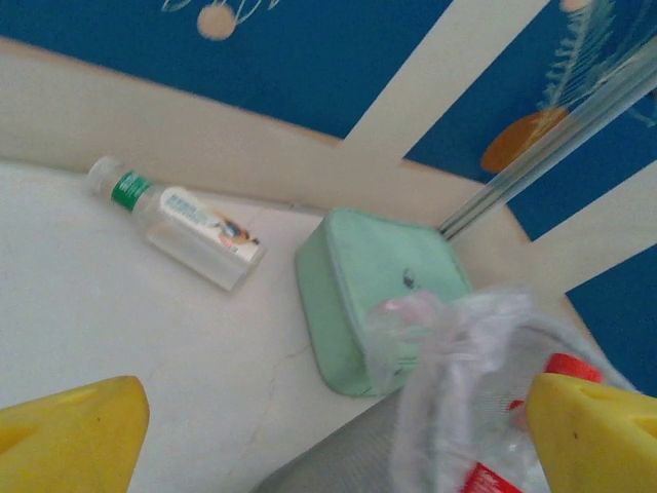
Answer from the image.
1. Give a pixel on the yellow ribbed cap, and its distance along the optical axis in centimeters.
This photo doesn't show any yellow ribbed cap.
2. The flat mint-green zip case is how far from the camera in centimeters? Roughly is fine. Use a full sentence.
From the viewpoint of this photo, the flat mint-green zip case is 50 cm away.
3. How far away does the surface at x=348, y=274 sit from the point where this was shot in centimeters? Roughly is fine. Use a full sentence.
The camera is separated from the surface at x=348, y=274 by 48 cm.
